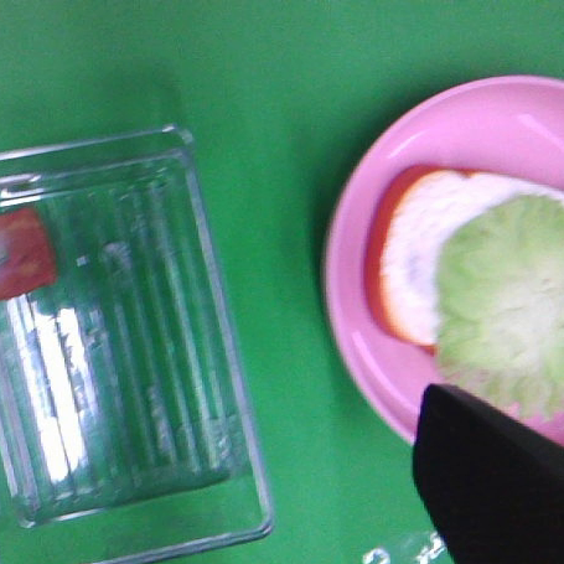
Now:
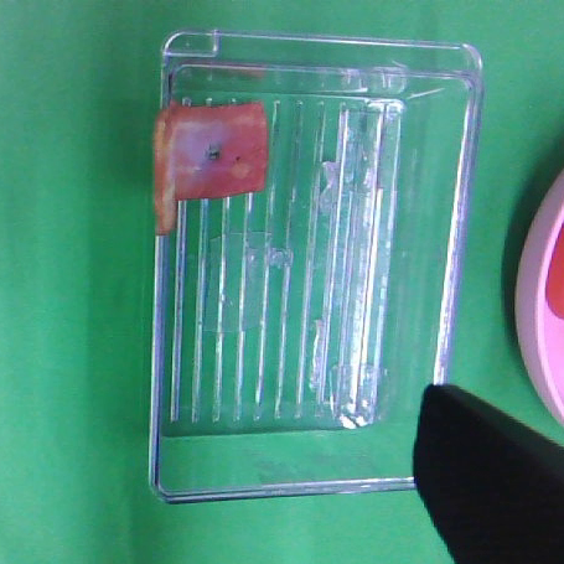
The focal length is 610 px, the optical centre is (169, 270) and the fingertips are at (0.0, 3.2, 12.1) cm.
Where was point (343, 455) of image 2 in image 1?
[197, 514]
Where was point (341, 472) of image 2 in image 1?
[189, 533]
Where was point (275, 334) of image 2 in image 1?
[112, 408]
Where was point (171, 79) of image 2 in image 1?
out of view
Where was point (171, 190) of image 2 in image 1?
out of view
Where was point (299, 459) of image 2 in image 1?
[153, 526]
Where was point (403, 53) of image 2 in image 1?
[115, 145]
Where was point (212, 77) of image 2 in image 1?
out of view
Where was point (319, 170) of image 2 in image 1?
[107, 251]
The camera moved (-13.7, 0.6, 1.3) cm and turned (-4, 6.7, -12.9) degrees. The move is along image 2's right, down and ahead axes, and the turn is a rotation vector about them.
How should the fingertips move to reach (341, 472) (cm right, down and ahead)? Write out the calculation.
Match in image 1: (189, 533)
Lens distortion: small
Without the rotation = (189, 533) rotated by (4, -6.7, 12.9) degrees = (65, 476)
Shift in x = 65 - 341 = -276 px
Pixels from centre = 65 - 169 = -104 px
Depth = (focal length × move right - pixels from centre × move ahead) / shift = (610 × (-13.7) - (-104) × 1.3) / (-276) = (-8357 - (-135.2)) / (-276) = -8221.8 / (-276) = 29.8 cm
Right of the camera = (x - centre x) × depth / focal length = (341 - 169) × 29.8 / 610 = 8.4 cm
Down from the camera = (y - centre y) × depth / focal length = (472 - 270) × 29.8 / 610 = 9.9 cm
From the fingertips = (right, down, depth) - fingertips = (8.4, 9.9, 29.8) - (0.0, 3.2, 12.1) = (8.4, 6.7, 17.7) cm
Between the fingers? no
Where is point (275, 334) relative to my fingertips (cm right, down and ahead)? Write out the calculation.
Match in image 1: (112, 408)
Lens distortion: small
Without the rotation = (112, 408) rotated by (4, -6.7, 12.9) degrees = (16, 342)
Shift in x = 16 - 275 = -259 px
Pixels from centre = 16 - 169 = -153 px
Depth = (focal length × move right - pixels from centre × move ahead) / shift = (610 × (-13.7) - (-153) × 1.3) / (-259) = (-8357 - (-198.9)) / (-259) = -8158.1 / (-259) = 31.5 cm
Right of the camera = (x - centre x) × depth / focal length = (275 - 169) × 31.5 / 610 = 5.5 cm
Down from the camera = (y - centre y) × depth / focal length = (334 - 270) × 31.5 / 610 = 3.3 cm
From the fingertips = (right, down, depth) - fingertips = (5.5, 3.3, 31.5) - (0.0, 3.2, 12.1) = (5.5, 0.1, 19.4) cm
Between the fingers? no
